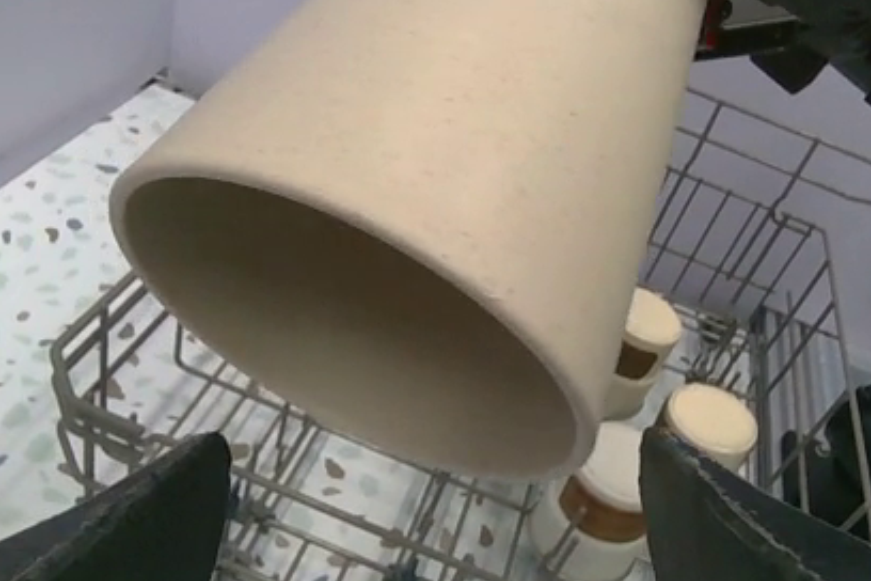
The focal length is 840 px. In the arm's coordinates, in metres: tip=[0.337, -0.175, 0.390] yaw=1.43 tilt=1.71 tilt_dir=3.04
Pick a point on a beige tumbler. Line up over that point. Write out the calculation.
Beige tumbler: pixel (393, 216)
Where the gripper would land: (435, 441)
Offset right in the image ≈ -0.019 m
Offset up in the image ≈ -0.015 m (measured parallel to the ground, though from here the point appears above the landing spot)
Image right, in the arm's axes = (cos(yaw), sin(yaw)) = (cos(1.43), sin(1.43)) = (0.140, 0.990)
Image up, in the arm's axes = (-sin(yaw), cos(yaw)) = (-0.990, 0.140)
Move = offset right × image right + offset up × image up = -0.019 × (0.140, 0.990) + (-0.015) × (-0.990, 0.140) = (0.012, -0.021) m
Goal = tip + move = (0.337, -0.175) + (0.012, -0.021) = (0.349, -0.196) m
Distance to move = √(0.012² + (-0.021)²) = 0.024 m
Lined up already (within 0.02 m)? 0.024 ≥ 0.02, so no
